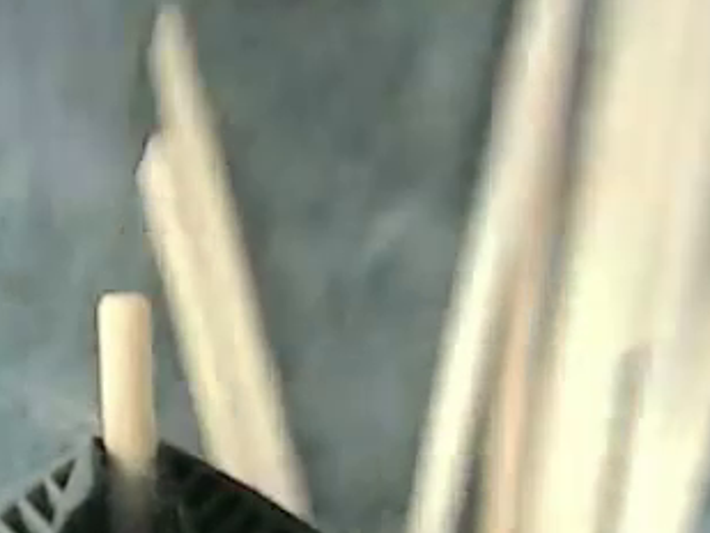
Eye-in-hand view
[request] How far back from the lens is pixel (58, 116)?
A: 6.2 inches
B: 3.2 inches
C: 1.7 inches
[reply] A
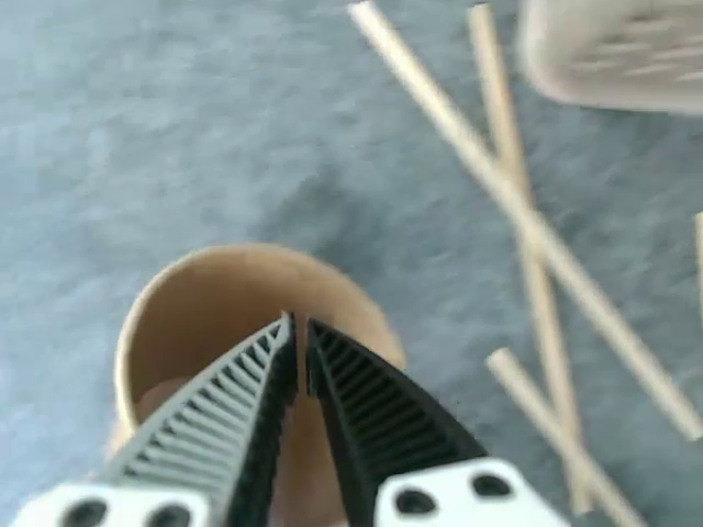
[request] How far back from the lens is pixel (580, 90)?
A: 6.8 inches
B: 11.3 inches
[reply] A
